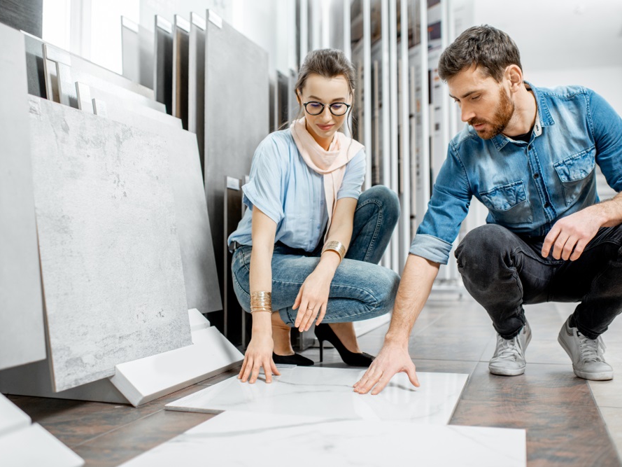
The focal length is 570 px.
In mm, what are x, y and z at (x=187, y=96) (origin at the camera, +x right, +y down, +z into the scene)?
(-443, -490, 2061)

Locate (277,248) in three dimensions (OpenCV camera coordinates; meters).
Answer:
(-0.11, 0.05, 1.81)

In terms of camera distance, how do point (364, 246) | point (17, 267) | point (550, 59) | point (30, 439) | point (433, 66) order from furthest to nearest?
point (550, 59)
point (433, 66)
point (364, 246)
point (17, 267)
point (30, 439)

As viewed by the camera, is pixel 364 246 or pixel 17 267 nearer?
pixel 17 267

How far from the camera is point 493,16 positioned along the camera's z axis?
576cm

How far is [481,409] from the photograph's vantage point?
125 cm

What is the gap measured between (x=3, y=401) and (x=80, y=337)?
1.11ft

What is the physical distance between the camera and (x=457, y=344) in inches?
86.6

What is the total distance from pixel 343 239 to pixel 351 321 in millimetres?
248

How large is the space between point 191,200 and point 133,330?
1.94 feet

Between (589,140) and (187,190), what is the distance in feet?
3.90

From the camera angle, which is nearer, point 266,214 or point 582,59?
point 266,214

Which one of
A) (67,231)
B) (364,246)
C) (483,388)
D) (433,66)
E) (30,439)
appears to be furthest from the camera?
(433,66)

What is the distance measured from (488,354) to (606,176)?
71 centimetres

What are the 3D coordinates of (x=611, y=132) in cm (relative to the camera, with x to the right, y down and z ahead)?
(80, -27, 154)

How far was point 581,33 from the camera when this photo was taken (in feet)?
20.2

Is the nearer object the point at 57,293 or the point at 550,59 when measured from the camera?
the point at 57,293

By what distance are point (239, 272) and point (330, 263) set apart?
12.9 inches

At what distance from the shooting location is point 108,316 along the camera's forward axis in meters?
1.30

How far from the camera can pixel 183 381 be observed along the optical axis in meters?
1.47

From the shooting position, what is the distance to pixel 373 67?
145 inches

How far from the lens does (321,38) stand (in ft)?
10.2

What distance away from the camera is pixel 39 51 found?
1536 mm
